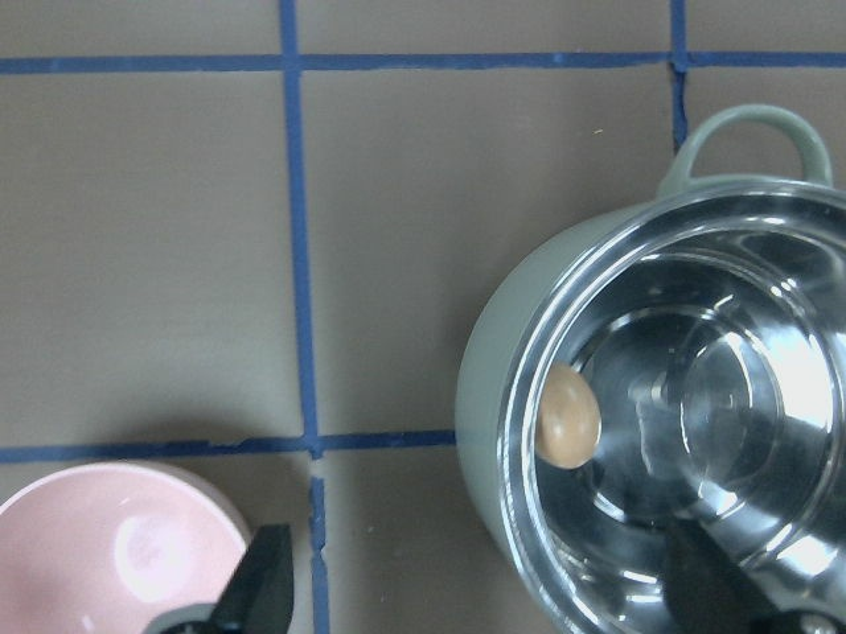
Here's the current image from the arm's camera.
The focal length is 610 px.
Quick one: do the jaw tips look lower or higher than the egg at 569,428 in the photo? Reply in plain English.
In the photo, the jaw tips appear lower than the egg at 569,428.
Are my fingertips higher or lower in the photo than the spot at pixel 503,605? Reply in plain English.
The fingertips are higher in the photo.
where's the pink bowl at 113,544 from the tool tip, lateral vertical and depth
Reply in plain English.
Go 20.4 cm left, 10.2 cm down and 20.2 cm forward.
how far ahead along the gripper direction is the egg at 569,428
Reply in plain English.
Approx. 15.4 cm.
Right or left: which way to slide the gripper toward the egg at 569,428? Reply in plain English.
Should be right.
